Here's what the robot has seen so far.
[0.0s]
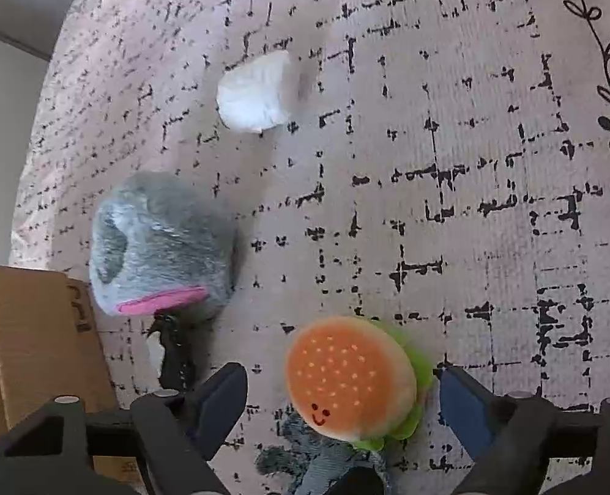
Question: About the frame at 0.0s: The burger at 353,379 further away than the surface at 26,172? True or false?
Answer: false

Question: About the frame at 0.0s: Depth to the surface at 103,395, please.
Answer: approx. 0.316 m

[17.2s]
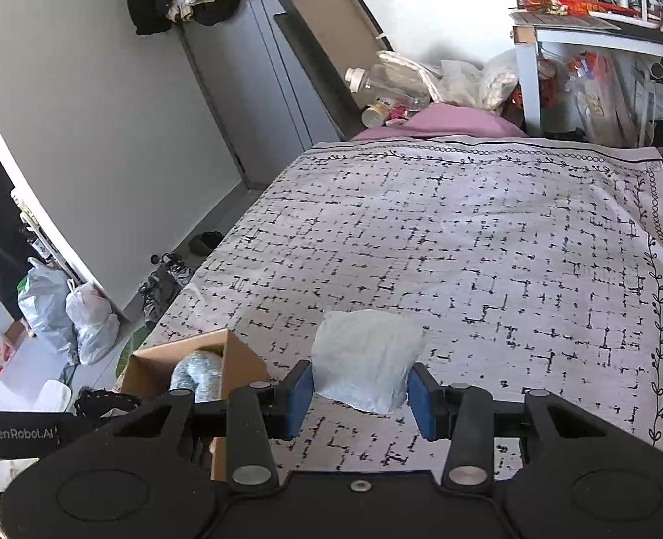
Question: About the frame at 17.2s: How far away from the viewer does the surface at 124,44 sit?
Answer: approx. 1.120 m

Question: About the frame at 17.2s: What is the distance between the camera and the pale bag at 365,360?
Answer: approx. 0.132 m

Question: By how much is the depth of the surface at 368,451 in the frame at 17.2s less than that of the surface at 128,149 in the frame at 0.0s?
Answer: 0.062 m

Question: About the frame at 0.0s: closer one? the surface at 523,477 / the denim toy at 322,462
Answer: the surface at 523,477

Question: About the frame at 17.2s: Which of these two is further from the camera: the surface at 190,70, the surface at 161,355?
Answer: the surface at 190,70

